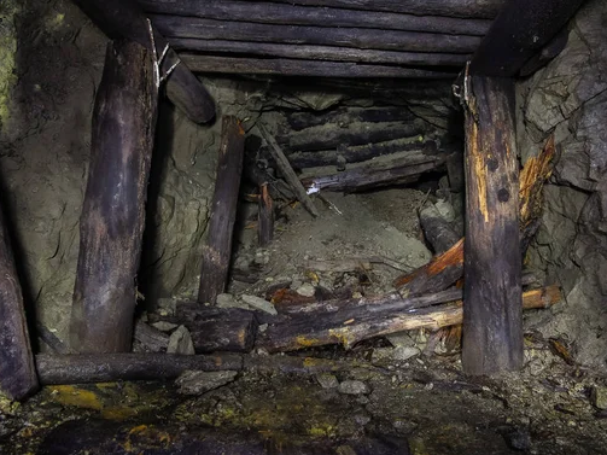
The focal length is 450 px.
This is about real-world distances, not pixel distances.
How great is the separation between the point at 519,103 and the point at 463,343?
1.83 meters

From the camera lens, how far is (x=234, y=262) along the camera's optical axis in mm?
5251

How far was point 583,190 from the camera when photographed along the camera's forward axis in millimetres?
2923

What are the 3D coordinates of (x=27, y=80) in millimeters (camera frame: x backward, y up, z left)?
(-2790, 880, 1649)

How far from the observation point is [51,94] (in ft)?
9.55

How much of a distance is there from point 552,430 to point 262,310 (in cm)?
220

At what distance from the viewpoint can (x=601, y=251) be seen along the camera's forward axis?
9.40 ft

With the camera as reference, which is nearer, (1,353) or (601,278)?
(1,353)

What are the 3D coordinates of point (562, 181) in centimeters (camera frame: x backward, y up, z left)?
(-305, 32, -180)

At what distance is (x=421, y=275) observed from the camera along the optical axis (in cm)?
370

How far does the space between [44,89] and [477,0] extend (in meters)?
2.68

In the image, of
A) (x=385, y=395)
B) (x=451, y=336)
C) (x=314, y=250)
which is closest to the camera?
(x=385, y=395)

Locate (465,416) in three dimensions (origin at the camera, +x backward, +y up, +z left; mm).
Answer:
(-2451, -1051, -897)

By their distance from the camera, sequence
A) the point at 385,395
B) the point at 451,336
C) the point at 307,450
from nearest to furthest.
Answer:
the point at 307,450
the point at 385,395
the point at 451,336

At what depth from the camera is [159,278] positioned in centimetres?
417

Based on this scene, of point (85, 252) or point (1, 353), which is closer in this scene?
point (1, 353)

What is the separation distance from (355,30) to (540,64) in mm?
1269

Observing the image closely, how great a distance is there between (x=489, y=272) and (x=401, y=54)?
5.42 ft

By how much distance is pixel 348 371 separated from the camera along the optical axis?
2.96m

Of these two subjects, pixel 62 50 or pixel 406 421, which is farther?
pixel 62 50

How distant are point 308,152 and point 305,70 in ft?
8.20

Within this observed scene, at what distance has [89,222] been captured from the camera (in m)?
2.79

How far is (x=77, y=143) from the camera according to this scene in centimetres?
305
